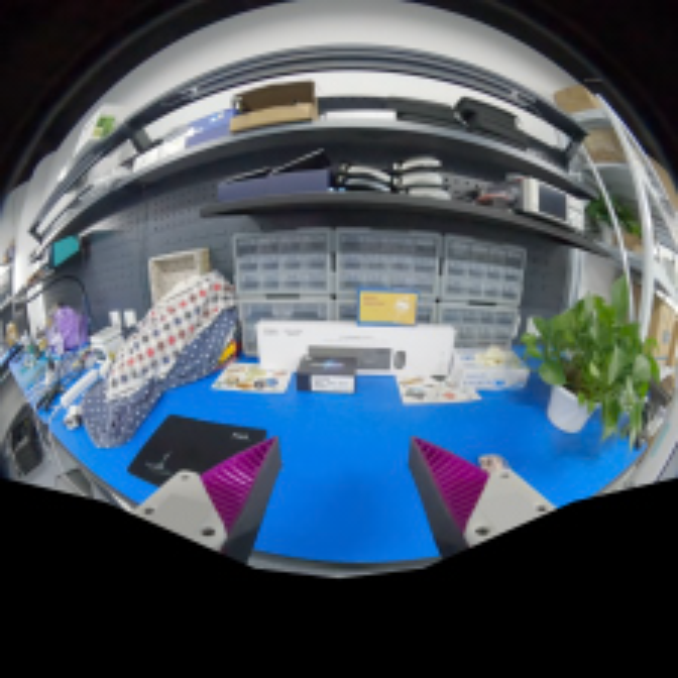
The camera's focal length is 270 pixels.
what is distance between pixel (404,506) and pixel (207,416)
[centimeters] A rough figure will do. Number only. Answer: 46
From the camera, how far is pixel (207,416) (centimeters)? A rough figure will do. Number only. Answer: 54
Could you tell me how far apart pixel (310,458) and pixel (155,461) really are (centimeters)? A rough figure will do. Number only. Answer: 31
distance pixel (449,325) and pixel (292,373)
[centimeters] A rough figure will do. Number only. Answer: 47
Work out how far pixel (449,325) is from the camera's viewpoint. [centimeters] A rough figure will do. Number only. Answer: 72
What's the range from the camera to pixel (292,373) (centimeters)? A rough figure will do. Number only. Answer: 73
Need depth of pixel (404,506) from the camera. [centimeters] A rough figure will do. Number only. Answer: 34
